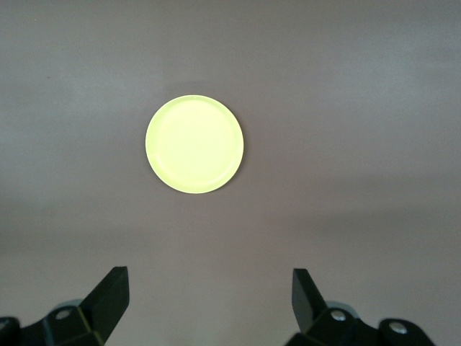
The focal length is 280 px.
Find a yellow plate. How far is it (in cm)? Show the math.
Position in the image: (194, 143)
Endpoints: (145, 144), (243, 144)
Apparent size = 243 − 145 = 98 px
Physical size ≈ 18.5 cm
Distance = focal length × physical size / apparent size = 280 × 18.5 / 98 = 52.9 cm
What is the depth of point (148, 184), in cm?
55.4
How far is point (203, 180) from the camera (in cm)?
54.4
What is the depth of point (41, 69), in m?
0.521
